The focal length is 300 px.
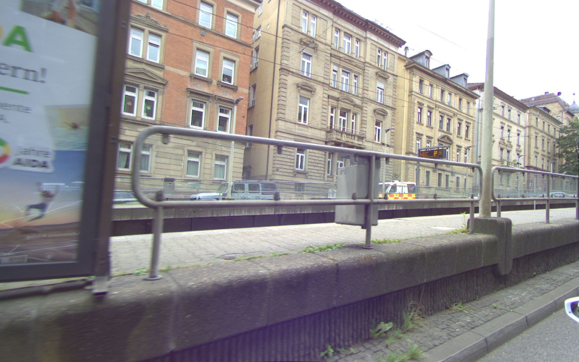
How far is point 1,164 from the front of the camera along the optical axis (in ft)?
4.74

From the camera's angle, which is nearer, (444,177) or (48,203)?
(48,203)

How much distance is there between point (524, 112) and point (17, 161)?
6893cm

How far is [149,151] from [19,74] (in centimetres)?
68

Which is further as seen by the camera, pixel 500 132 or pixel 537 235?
pixel 500 132

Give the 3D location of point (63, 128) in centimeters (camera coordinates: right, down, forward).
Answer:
(-119, -27, 154)

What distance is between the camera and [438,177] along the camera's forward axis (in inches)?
1463

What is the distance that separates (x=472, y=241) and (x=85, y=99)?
390 cm

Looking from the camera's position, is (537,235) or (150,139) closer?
(150,139)

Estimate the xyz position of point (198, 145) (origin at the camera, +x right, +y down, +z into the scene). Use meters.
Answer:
(-6.40, -2.51, 20.43)

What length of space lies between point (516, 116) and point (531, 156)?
29.0ft

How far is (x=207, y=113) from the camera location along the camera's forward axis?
817 inches

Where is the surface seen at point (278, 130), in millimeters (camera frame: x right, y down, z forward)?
(-1051, -4068, 24041)

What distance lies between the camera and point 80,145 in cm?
154

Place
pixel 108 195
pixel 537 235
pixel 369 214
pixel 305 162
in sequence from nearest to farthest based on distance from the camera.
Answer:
pixel 108 195 < pixel 369 214 < pixel 537 235 < pixel 305 162

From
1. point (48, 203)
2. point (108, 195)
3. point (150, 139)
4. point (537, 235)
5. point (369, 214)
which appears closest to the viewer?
point (48, 203)

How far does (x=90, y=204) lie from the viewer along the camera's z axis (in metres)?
1.54

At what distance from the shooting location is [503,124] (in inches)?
1876

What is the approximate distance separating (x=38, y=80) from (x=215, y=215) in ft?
31.1

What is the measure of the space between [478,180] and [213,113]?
1934 centimetres

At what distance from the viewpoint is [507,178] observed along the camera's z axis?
48.1 meters

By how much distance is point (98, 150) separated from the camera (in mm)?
1562

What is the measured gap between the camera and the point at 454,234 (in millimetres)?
3648
